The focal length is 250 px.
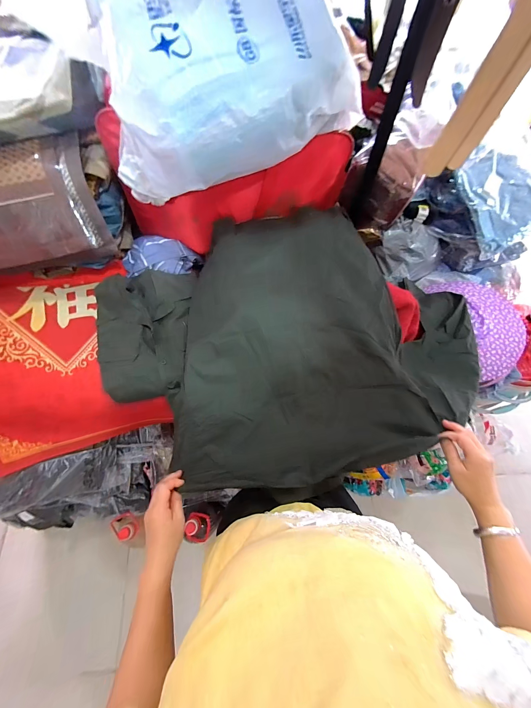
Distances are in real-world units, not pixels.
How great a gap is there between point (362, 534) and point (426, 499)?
1139mm

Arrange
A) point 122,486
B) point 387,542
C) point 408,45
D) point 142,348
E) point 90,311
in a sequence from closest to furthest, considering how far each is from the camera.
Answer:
point 387,542, point 408,45, point 142,348, point 90,311, point 122,486

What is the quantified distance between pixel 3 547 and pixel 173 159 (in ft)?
5.765

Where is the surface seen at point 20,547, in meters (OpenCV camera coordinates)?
(-1.127, 0.892, 1.156)

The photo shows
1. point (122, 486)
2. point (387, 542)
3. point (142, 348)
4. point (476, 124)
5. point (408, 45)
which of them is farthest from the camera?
point (122, 486)

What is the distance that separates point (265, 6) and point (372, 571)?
85.2 centimetres

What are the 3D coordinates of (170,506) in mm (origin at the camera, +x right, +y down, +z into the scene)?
(-163, 261, 428)

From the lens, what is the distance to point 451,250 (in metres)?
0.803

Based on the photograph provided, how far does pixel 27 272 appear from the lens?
76.4cm

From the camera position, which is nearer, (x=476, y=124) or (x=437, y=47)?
(x=476, y=124)

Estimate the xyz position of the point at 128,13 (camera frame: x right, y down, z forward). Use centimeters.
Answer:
(-24.3, -60.7, 44.7)

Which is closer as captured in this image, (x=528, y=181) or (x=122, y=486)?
(x=528, y=181)

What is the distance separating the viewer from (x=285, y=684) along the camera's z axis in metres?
0.175

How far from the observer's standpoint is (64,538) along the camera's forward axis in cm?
116.2

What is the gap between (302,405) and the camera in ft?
1.825

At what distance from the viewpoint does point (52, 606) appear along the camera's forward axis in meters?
1.099

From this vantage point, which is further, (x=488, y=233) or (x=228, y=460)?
(x=488, y=233)

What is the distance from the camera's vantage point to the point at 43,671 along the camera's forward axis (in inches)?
41.25

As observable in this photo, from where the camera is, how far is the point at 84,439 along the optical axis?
0.880 m

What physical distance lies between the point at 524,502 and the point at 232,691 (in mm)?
2148

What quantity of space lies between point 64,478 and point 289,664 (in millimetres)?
1032

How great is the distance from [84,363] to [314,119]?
0.801 meters

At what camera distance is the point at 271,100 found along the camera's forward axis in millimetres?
453
